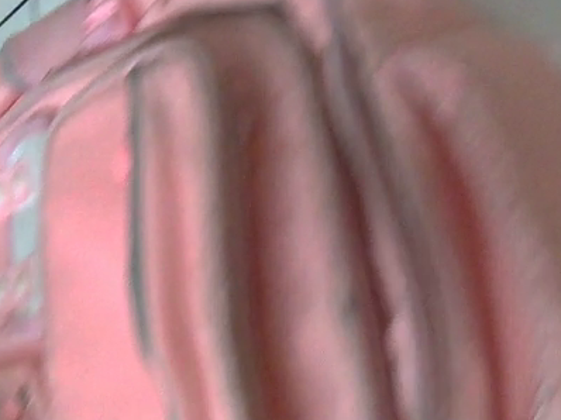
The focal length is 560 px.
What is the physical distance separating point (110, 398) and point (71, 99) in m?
0.14

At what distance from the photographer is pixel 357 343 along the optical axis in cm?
15.9

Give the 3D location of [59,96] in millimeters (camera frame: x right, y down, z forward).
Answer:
(-109, -56, 279)

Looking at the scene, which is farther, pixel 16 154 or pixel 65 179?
pixel 16 154

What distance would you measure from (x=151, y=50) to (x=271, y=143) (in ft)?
0.23

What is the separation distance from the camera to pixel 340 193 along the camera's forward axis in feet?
0.53

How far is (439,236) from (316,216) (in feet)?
0.12

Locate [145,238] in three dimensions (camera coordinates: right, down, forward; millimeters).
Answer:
(-49, 11, 201)

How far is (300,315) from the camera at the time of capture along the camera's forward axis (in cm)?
16.8

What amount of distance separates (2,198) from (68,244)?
0.11 m

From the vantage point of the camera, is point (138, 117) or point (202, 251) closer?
point (202, 251)

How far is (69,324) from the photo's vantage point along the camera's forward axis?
255 millimetres

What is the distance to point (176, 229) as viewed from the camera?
192 mm

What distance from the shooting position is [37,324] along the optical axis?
30.3 cm

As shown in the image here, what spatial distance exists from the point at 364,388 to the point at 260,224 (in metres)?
0.06

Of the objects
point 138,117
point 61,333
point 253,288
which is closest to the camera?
point 253,288

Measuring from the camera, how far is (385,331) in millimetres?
154

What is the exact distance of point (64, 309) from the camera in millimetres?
259

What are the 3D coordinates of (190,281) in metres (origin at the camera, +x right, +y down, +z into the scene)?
(-0.030, 0.024, 0.184)

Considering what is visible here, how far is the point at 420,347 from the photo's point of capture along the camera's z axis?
0.15 metres

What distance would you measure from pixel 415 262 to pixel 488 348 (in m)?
0.03

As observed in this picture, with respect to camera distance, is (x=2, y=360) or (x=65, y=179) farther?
(x=2, y=360)

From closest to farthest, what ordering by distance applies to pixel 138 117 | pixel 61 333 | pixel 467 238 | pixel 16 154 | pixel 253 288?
pixel 467 238, pixel 253 288, pixel 138 117, pixel 61 333, pixel 16 154
